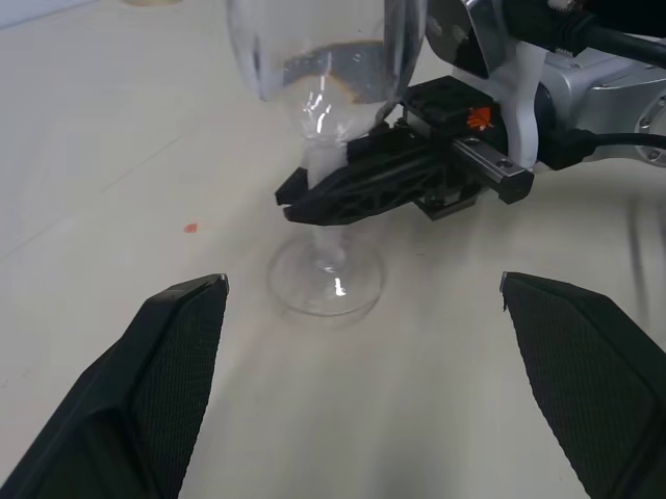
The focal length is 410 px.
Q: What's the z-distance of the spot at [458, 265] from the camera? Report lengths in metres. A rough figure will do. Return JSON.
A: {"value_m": 0.25}
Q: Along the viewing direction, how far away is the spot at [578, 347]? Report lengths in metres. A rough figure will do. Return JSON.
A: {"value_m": 0.07}
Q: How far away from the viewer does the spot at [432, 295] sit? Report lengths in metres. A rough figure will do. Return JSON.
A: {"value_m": 0.24}
